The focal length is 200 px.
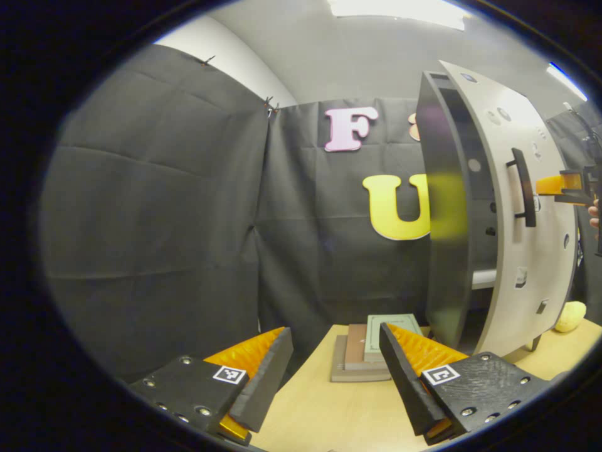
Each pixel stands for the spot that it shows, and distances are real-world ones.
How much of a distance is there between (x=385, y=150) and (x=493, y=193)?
22.35 inches

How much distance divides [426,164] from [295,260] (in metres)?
0.741

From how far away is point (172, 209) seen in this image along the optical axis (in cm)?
59.8

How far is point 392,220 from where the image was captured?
800mm

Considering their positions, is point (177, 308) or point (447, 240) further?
point (177, 308)

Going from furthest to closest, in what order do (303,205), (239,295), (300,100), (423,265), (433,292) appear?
(300,100), (303,205), (239,295), (423,265), (433,292)

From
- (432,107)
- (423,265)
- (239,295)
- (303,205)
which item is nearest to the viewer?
(432,107)

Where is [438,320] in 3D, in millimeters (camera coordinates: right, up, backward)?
(390, -323, -427)

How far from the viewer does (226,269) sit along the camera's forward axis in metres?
0.794

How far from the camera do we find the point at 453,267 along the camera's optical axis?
36.7 cm

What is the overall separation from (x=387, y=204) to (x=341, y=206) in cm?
21.0

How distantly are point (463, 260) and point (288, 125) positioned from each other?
3.755 ft

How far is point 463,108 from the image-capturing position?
418mm

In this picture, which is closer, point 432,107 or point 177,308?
point 432,107

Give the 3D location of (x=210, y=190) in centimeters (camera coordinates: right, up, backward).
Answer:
(-37.6, 16.2, -75.4)

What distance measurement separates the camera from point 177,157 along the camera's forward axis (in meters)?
0.599

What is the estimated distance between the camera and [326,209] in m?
0.923

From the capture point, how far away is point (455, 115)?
494 mm

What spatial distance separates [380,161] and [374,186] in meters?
0.156

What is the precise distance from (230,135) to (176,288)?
780 millimetres

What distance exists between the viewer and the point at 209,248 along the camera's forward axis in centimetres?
72.9

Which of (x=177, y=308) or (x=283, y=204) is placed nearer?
(x=177, y=308)

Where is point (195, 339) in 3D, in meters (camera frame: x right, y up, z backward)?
(-0.426, -0.471, -0.568)
